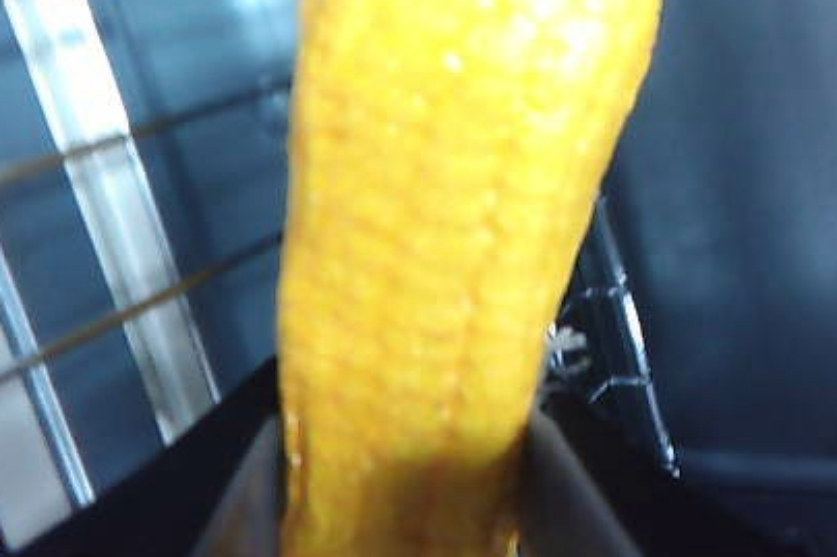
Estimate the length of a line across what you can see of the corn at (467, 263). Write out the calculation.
True size ≈ 3.1 cm
Edge pixels: (285, 246), (568, 273)
Size in pixels = √((568 − 285)² + (273 − 246)²) = 284 px
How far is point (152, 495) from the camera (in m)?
0.090
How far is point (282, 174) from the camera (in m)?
0.254
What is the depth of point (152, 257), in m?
0.216
